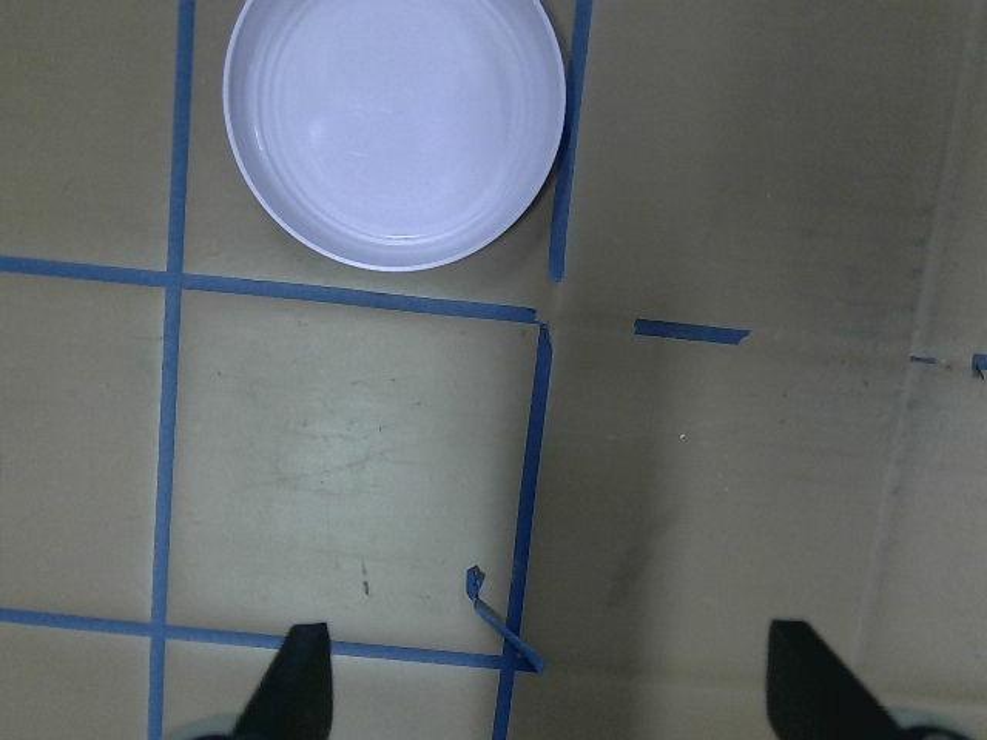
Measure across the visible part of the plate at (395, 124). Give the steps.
True size ≈ 19.5 cm
Opposite edges: (229, 135), (559, 135)
Size in the image = 559 - 229 = 330 px
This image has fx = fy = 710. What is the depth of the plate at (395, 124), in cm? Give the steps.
Depth = focal length × true size / size in the image = 710 × 19.5 / 330 = 42.0 cm
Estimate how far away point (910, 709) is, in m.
0.504
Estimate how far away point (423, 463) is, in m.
0.474
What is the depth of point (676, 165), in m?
0.449
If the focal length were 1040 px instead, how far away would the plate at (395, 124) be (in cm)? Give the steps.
Depth = focal length × true size / size in the image = 1040 × 19.5 / 330 = 61.5 cm
